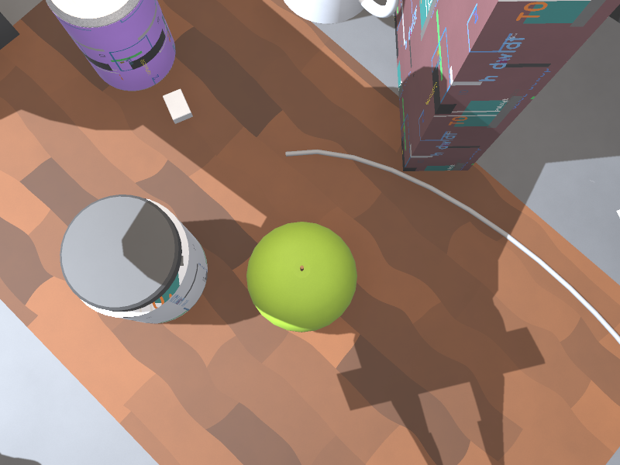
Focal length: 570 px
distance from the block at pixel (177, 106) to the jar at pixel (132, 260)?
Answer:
17.9 centimetres.
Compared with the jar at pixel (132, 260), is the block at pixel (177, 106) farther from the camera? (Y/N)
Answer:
Y.
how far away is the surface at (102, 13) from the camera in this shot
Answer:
40.4 centimetres.
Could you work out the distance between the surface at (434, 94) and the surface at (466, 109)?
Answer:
2.4 centimetres.
